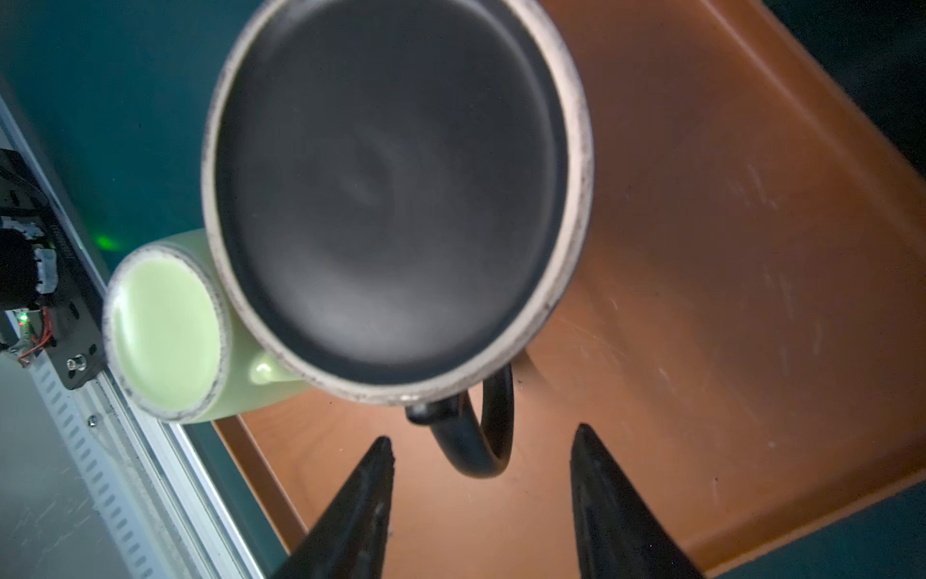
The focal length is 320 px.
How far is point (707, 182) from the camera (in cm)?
15.7
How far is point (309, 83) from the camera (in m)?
0.074
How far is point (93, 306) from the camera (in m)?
0.262
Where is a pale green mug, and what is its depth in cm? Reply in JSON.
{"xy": [194, 370], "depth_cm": 11.0}
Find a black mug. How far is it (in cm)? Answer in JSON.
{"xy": [397, 143], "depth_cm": 7.3}
